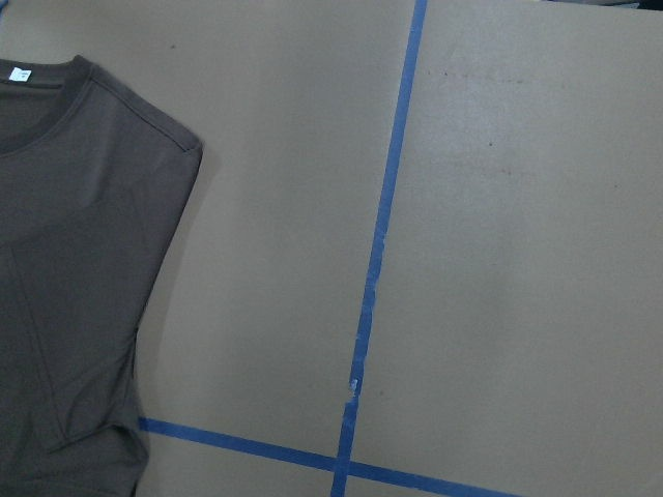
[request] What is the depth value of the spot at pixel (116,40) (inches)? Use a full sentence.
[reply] Looking through the camera, the spot at pixel (116,40) is about 17.5 inches away.
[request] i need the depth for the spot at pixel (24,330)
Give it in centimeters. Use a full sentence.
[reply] The z-distance from the camera to the spot at pixel (24,330) is 39.6 centimeters.
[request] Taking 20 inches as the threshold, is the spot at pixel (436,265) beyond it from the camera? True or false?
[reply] false
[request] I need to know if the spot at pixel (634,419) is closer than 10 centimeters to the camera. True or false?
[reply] false
